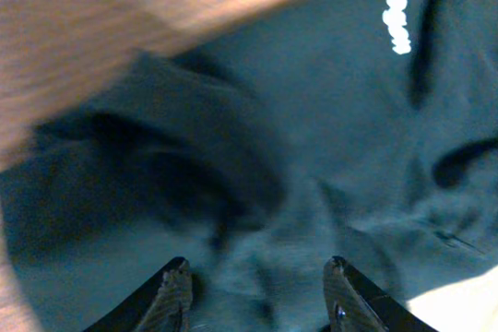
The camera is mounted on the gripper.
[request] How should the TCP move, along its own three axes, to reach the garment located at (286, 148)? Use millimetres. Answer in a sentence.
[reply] Move the gripper 17 mm right, 5 mm up and 90 mm forward.
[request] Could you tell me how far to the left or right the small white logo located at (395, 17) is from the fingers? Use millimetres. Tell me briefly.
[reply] Looks like 82 mm right.
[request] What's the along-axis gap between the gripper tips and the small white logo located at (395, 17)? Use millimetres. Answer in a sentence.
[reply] The small white logo located at (395, 17) is 129 mm ahead.
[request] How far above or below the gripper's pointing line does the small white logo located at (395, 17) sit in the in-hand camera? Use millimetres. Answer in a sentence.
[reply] You need 74 mm up.
